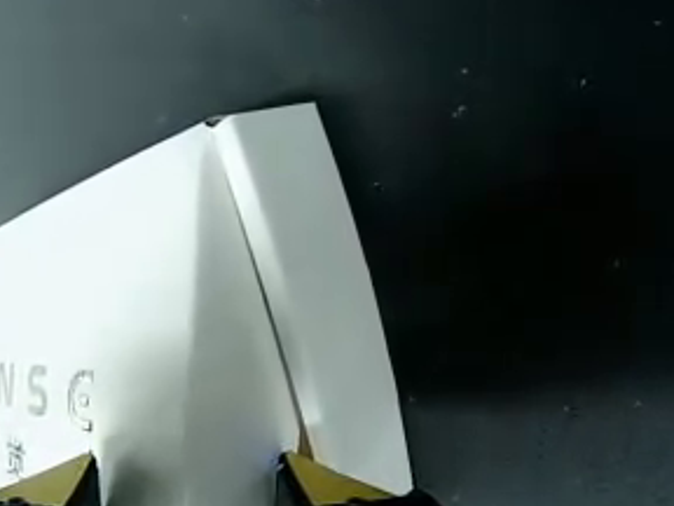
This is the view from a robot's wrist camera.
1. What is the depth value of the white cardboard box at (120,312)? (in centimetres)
It's roughly 10.9 centimetres from the lens.
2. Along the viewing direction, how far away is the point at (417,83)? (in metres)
It's roughly 0.116 metres from the lens.
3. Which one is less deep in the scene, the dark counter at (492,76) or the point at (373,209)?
The dark counter at (492,76), I think.
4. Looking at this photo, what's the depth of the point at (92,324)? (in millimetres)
114 millimetres from the camera.
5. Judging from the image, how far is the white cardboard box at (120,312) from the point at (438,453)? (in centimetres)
Roughly 10.6 centimetres.
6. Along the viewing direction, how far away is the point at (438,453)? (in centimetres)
Roughly 14.8 centimetres.
